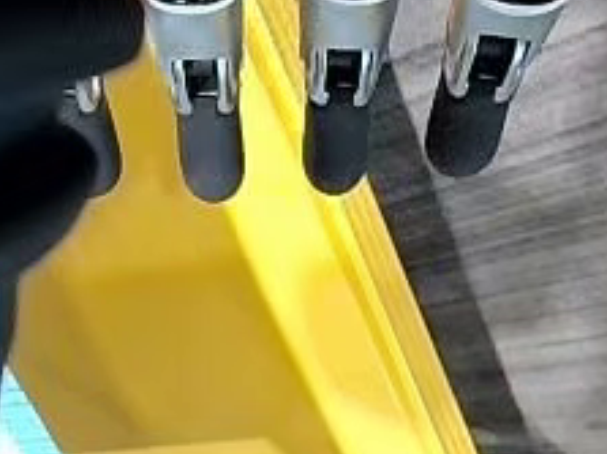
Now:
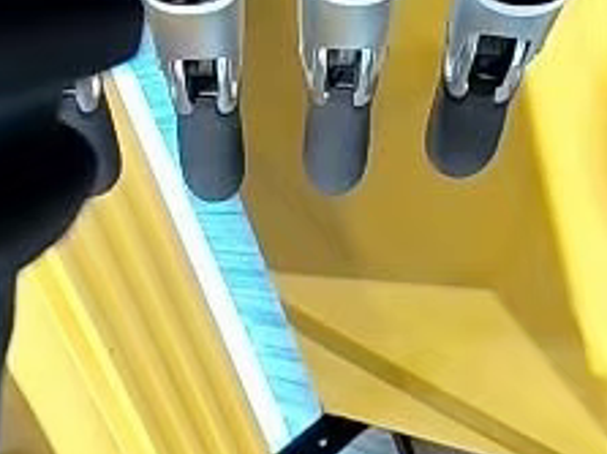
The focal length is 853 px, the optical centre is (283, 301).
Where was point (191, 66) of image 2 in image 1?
on the gripper
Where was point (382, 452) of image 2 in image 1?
out of view
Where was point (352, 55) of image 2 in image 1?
on the gripper
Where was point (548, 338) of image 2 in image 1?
out of view
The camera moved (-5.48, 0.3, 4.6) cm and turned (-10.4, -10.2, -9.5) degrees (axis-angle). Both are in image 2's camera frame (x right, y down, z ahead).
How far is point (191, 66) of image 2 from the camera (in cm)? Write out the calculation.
Same point in image 1: it moves with the camera, so can't triangulate
Estimated depth ~ 15.5 cm
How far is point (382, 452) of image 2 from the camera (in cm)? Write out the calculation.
Same point in image 1: out of view, so can't triangulate
Estimated depth ~ 111.7 cm
